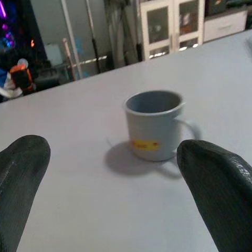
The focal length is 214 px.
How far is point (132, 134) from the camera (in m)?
0.287
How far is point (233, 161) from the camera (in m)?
0.070
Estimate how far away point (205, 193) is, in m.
0.081
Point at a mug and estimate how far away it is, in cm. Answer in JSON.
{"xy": [155, 124], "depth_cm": 25.6}
